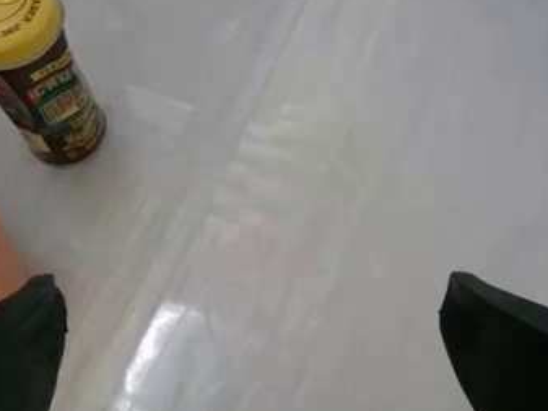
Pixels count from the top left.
Query: Please report the distance between the lens and pixel (457, 354). Reply in plain English.
Result: Seen from the camera, pixel (457, 354) lies at a depth of 10.4 cm.
Query: Is pixel (43, 319) nearer than 20 cm to the camera or not? (Y/N)
Result: Y
Query: What is the Euclidean distance between pixel (491, 148) and pixel (213, 200)? Reply in plain English.
Result: Measured point to point, pixel (491, 148) and pixel (213, 200) are 17.0 cm apart.
Query: From pixel (490, 38), how far is pixel (522, 56)? Reply in plain English.
Result: The real-world distance between pixel (490, 38) and pixel (522, 56) is approximately 2.3 cm.
Query: depth from camera for pixel (522, 56)
Reply in plain English.
Result: Looking through the camera, pixel (522, 56) is about 36.3 cm away.
Query: Which one is farther, camera-wise: pixel (213, 200) or pixel (490, 38)? Reply in plain English.
Result: Of the pair pixel (213, 200) and pixel (490, 38), the one farther out is pixel (490, 38).
Query: Say the depth of pixel (491, 148). Reply in plain English.
Result: Along the camera's viewing axis, pixel (491, 148) is 33.5 cm out.
